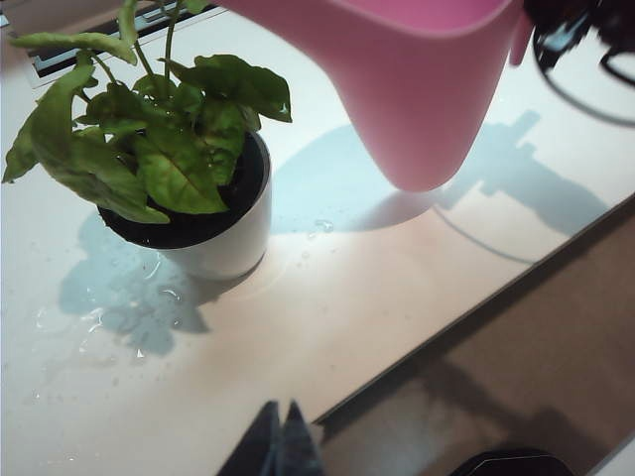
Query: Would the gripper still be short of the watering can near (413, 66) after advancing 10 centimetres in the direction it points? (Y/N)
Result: Y
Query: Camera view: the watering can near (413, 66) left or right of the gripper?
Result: Right
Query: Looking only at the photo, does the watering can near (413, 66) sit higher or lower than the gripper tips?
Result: Higher
